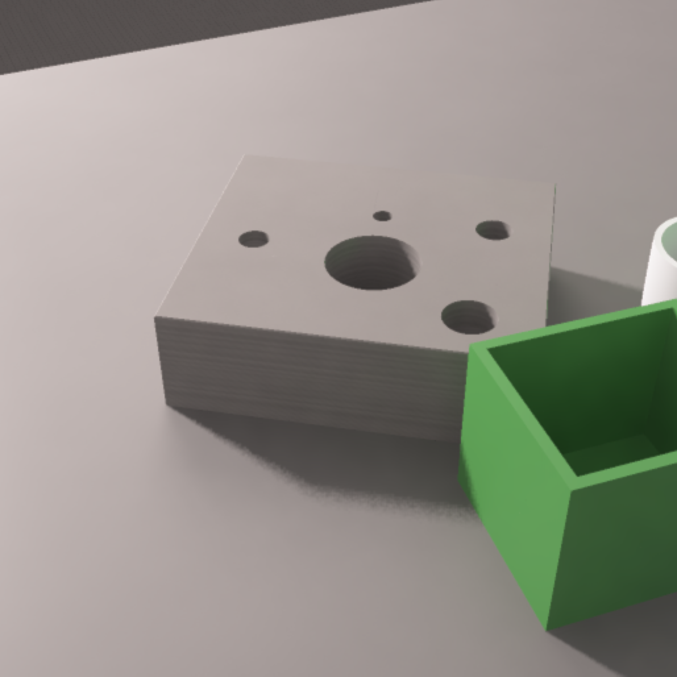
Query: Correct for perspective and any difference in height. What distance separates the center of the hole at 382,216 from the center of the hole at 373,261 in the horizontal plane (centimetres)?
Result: 3.4
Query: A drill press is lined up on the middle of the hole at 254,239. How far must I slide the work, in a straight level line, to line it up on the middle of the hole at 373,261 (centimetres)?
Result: 5.0
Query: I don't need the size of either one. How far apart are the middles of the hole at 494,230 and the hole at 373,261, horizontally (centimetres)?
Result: 5.4
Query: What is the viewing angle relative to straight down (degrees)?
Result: 52
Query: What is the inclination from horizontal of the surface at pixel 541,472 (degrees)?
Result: 90
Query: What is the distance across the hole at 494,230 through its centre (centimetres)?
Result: 1.5
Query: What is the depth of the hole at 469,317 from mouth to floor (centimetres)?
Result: 1.2
